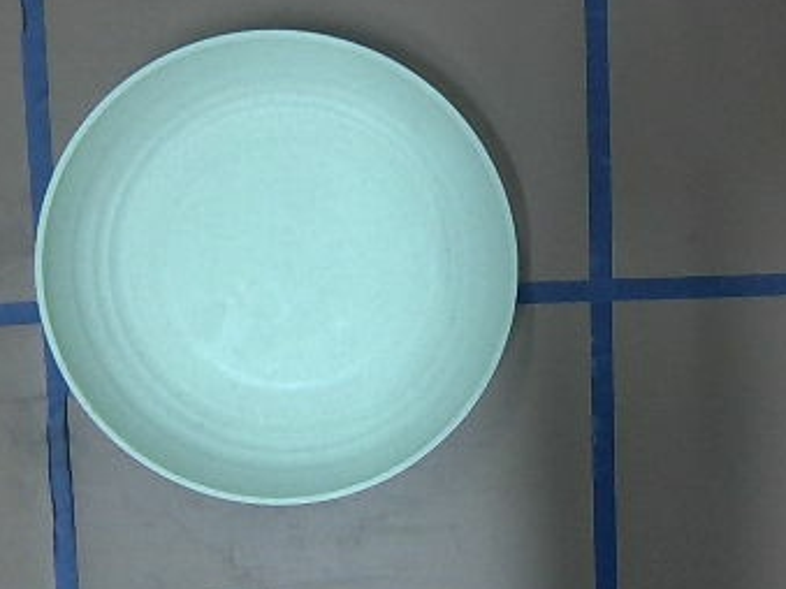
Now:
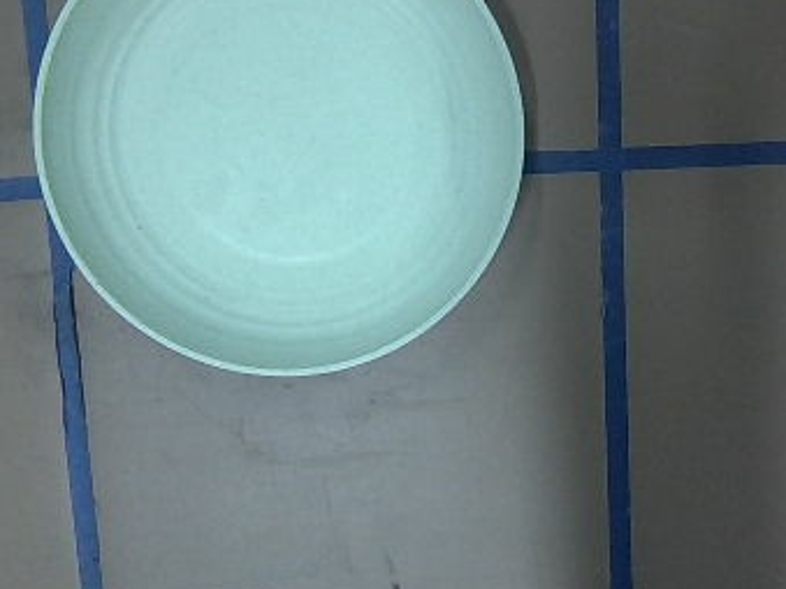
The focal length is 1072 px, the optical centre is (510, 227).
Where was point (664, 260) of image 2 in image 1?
[652, 389]
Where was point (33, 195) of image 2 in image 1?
[32, 321]
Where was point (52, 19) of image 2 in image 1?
[57, 152]
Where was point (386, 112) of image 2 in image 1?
[382, 243]
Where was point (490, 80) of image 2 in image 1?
[485, 214]
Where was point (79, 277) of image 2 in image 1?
[74, 402]
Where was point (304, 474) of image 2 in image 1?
out of view
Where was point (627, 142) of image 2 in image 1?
[617, 273]
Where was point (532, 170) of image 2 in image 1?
[524, 300]
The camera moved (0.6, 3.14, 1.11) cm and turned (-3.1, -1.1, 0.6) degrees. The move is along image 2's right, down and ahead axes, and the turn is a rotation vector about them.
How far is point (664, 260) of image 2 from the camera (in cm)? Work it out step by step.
In image 1: (652, 389)
Lens distortion: small
Corrected for the turn = (652, 389) rotated by (3.1, 1.1, -0.6) degrees = (673, 329)
Disparity in y = 329 - 260 = 69 px
Pixels from centre = 329 - 227 = 102 px
Depth = (focal length · move down - pixels from centre · move ahead) / disparity = (1072 · 3.14 - 102 · 1.11) / 69 = (3366.08 - 113.22) / 69 = 3252.86 / 69 = 47.1 cm
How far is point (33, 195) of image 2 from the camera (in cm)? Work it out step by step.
In image 1: (32, 321)
Lens distortion: small
Corrected for the turn = (32, 321) rotated by (3.1, 1.1, -0.6) degrees = (59, 267)
Disparity in y = 267 - 195 = 72 px
Pixels from centre = 267 - 227 = 40 px
Depth = (focal length · move down - pixels from centre · move ahead) / disparity = (1072 · 3.14 - 40 · 1.11) / 72 = (3366.08 - 44.4) / 72 = 3321.68 / 72 = 46.1 cm
